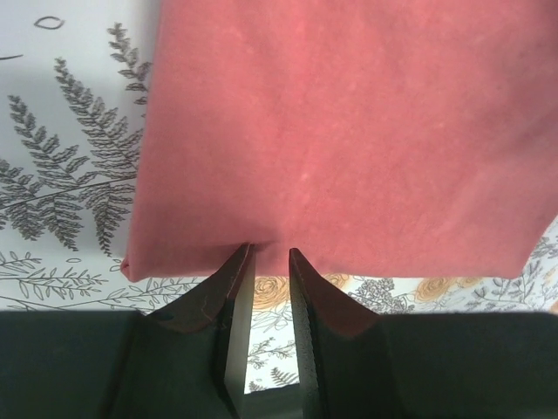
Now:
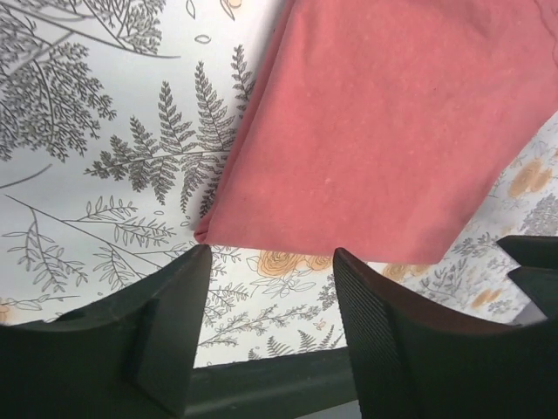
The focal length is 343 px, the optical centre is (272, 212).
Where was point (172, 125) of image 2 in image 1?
[48, 153]
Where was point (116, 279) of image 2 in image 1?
hidden
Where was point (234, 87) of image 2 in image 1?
[128, 89]
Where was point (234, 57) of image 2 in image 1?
[113, 43]
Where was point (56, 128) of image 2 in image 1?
out of view
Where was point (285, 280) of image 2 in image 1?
[278, 312]
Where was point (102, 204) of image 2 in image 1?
out of view
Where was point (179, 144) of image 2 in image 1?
[69, 176]
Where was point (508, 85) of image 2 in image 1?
out of view
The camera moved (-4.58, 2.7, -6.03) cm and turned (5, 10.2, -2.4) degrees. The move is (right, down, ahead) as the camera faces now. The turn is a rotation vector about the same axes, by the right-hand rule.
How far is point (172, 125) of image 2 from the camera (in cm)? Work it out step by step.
Same point in image 1: (48, 153)
Lens distortion: small
Without the rotation = (48, 153) rotated by (-5, -10.2, 2.4) degrees = (-45, 165)
Disparity in x = -45 − 172 = -217 px
Pixels from centre = -45 − 272 = -317 px
Depth = (focal length × move right − pixels from centre × move ahead) ÷ disparity = (343 × (-4.58) − (-317) × (-6.03)) ÷ (-217) = (-1570.94 − 1911.51) ÷ (-217) = -3482.45 ÷ (-217) = 16.0 cm
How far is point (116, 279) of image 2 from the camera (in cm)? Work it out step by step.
Same point in image 1: hidden, so can't triangulate
Depth by eye ≈ 19.1 cm
